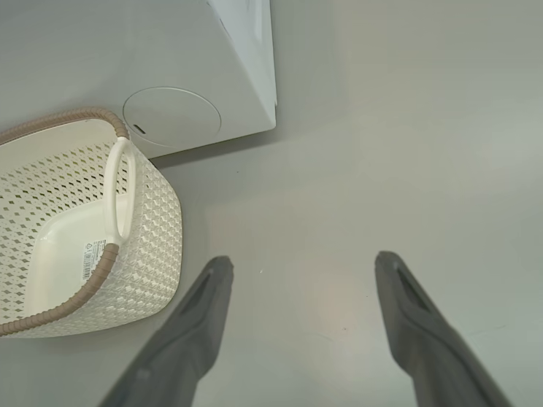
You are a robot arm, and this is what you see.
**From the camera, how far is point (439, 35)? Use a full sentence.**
From the viewpoint of this photo, point (439, 35) is 20.2 inches away.

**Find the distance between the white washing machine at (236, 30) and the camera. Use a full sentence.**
Along the camera's viewing axis, the white washing machine at (236, 30) is 15.3 inches out.

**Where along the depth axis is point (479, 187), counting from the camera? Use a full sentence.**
The camera is separated from point (479, 187) by 15.8 inches.

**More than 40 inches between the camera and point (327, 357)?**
no

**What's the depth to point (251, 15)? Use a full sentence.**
The distance from the camera to point (251, 15) is 18.8 inches.

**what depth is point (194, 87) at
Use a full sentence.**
Measured from the camera, point (194, 87) is 16.4 inches away.

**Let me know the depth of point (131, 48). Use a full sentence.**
Point (131, 48) is at a depth of 14.5 inches.

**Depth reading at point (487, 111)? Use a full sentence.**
From where the picture was taken, point (487, 111) is about 17.3 inches away.

